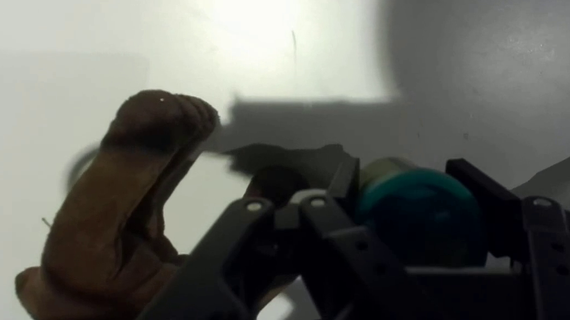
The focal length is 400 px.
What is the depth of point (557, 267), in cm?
8.9
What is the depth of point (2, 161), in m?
0.212
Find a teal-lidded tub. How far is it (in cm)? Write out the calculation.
Location: (424, 222)
Edges: (358, 199), (487, 235)
Apparent size = sqrt((487 - 358)**2 + (235 - 199)**2) = 134 px
Actual size ~ 4.5 cm
Distance from the camera = focal length * actual size / apparent size = 400 * 4.5 / 134 = 13.4 cm
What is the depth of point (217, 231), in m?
0.109
